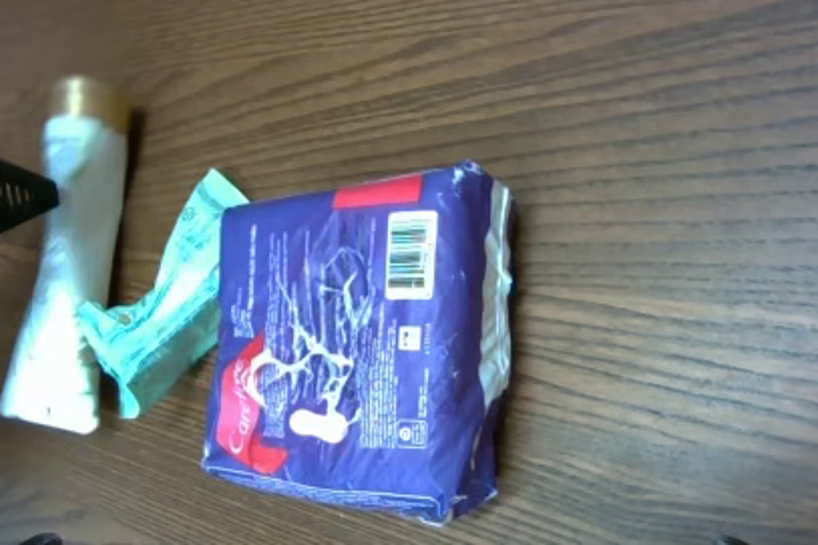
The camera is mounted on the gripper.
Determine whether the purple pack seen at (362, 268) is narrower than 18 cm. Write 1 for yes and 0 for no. 1
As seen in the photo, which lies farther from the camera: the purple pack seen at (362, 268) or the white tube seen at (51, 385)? the white tube
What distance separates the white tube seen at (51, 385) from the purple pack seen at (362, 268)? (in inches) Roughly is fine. 9 in
